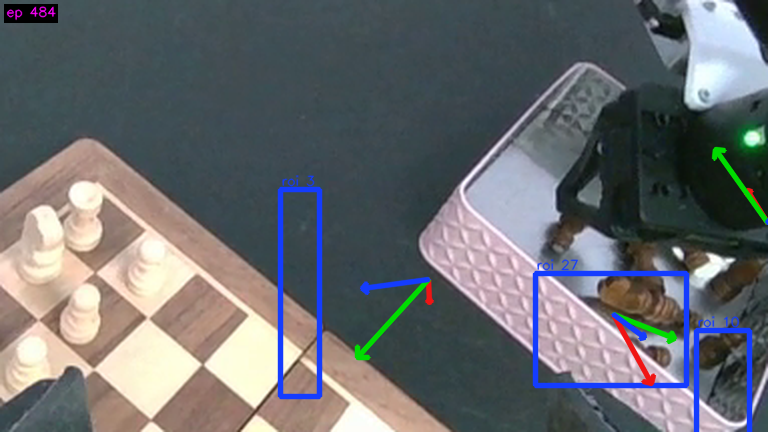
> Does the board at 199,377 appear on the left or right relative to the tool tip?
Left, I think.
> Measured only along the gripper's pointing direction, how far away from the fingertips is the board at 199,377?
17.2 cm ahead.
